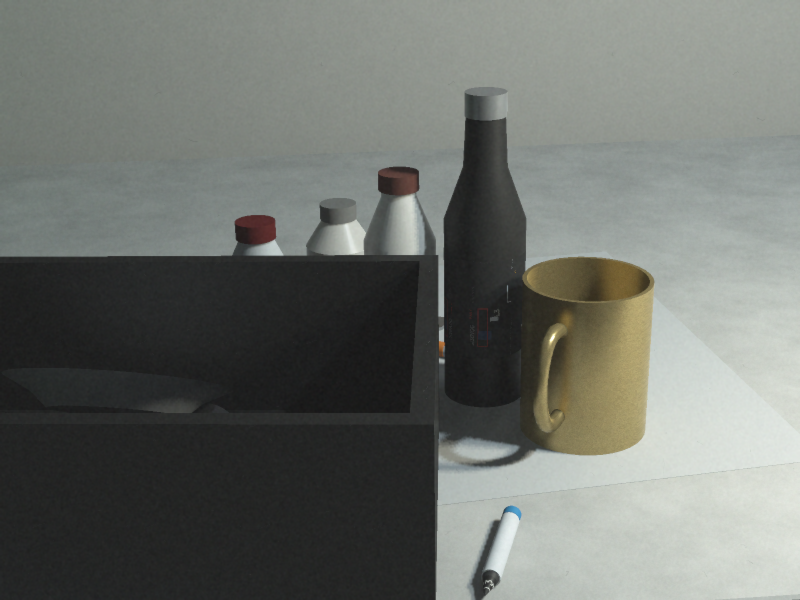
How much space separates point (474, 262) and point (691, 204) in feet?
1.872

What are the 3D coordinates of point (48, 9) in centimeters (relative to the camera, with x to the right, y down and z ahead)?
(-42.9, -35.4, 151.2)

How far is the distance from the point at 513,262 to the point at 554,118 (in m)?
0.767

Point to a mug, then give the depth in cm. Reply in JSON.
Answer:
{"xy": [585, 354], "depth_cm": 82.5}

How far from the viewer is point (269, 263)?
87.6 cm

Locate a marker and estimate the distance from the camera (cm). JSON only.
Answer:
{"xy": [500, 548], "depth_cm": 72.9}

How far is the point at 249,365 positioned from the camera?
0.906m

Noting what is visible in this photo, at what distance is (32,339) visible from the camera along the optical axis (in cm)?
90.5

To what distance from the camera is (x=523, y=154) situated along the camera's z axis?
1586 millimetres

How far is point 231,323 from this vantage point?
35.20 inches

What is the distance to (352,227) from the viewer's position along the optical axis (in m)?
1.013

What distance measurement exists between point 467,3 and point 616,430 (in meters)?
0.843

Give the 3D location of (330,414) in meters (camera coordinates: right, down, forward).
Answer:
(-0.037, 0.060, 0.654)

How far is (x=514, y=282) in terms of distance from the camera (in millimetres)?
895

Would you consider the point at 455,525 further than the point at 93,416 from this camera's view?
Yes

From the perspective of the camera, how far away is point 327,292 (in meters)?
0.882

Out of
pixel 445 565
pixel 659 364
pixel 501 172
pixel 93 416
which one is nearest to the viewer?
pixel 93 416

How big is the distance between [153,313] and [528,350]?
27.0 centimetres

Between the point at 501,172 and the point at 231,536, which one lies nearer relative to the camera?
the point at 231,536
